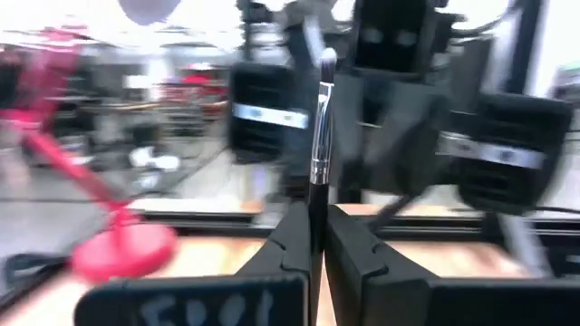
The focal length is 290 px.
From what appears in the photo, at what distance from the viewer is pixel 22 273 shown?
1.362 feet

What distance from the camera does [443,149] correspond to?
154mm

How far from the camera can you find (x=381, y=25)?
0.164 meters

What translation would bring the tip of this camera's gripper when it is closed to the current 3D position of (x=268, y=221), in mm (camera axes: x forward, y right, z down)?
(463, -57, 89)

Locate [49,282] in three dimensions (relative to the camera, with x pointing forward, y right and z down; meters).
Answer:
(0.419, -0.351, 0.169)

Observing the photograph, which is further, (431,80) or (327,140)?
(431,80)

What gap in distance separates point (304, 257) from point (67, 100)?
446.3cm

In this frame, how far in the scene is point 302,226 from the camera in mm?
83

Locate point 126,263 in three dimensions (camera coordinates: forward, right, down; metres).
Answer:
(0.430, -0.245, 0.144)

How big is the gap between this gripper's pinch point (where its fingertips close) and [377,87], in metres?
0.087

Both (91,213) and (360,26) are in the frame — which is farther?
(91,213)

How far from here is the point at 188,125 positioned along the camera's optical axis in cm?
444.6

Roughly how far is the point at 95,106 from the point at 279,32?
162.31 inches

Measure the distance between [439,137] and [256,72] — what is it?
0.348ft

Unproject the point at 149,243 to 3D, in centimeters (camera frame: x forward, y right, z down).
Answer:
(48.1, -23.6, 12.8)

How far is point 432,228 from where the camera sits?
1.818ft

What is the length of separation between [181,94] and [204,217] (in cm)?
423.5

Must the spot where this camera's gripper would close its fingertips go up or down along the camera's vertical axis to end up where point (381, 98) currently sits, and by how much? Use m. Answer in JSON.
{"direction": "up", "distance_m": 0.056}

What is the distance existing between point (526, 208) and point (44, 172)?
4.757m

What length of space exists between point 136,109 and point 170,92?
0.534 m

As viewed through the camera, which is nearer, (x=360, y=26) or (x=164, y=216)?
(x=360, y=26)

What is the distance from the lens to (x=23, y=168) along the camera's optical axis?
3627 mm

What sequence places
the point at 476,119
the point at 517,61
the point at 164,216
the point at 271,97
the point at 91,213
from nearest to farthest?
the point at 476,119 < the point at 271,97 < the point at 517,61 < the point at 164,216 < the point at 91,213

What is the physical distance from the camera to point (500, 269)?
460 millimetres

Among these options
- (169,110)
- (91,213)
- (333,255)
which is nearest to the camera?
(333,255)

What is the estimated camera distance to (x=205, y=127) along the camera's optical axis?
14.950 feet

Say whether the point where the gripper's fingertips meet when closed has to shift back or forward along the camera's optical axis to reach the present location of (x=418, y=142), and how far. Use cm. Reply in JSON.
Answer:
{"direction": "forward", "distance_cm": 3.5}
